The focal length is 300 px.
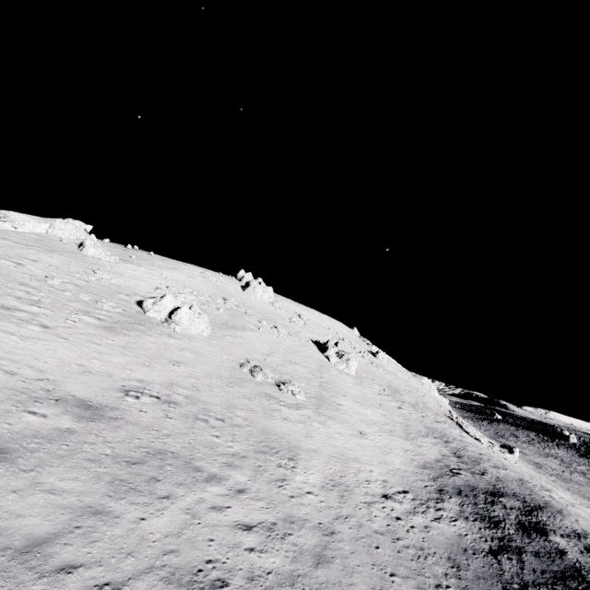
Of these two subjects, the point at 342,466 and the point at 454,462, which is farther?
the point at 454,462

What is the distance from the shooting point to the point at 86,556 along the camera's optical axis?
823cm

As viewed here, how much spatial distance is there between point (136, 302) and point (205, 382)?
1507cm

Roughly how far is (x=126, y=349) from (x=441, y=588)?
868 inches

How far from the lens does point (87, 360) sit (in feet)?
59.5

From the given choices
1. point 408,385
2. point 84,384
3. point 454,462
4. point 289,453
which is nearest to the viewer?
point 84,384

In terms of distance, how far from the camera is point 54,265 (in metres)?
32.3

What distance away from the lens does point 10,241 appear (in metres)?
34.8

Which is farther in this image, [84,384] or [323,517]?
[84,384]

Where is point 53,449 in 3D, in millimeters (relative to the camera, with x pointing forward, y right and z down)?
(11211, -9161, 5868)

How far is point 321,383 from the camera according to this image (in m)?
33.7

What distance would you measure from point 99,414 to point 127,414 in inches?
50.6

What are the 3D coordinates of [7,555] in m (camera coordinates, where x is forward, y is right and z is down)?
(7.54, -7.34, 6.66)

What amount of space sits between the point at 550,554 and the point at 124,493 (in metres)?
22.5

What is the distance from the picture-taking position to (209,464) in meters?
14.2

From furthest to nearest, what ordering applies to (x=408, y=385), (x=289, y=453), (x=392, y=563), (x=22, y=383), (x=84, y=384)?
(x=408, y=385), (x=289, y=453), (x=84, y=384), (x=22, y=383), (x=392, y=563)

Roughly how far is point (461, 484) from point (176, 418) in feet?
73.0

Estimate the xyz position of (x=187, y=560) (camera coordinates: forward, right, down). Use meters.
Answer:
(9.23, -3.36, 8.30)

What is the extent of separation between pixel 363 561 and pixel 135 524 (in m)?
9.00

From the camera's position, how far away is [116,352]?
20.5 metres

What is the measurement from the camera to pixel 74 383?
15492 millimetres

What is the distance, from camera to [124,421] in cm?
1441

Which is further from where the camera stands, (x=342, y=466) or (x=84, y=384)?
(x=342, y=466)
